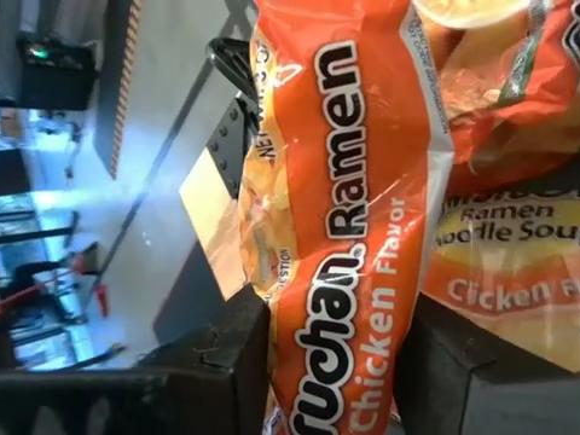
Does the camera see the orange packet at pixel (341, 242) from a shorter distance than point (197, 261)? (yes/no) Yes
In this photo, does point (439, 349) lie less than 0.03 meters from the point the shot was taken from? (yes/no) No
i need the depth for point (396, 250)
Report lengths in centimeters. 7.4 centimeters
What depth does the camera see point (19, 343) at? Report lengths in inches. 126.1 inches
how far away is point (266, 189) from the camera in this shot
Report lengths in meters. 0.082 meters
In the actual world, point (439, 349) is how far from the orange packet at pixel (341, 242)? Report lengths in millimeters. 26 millimeters
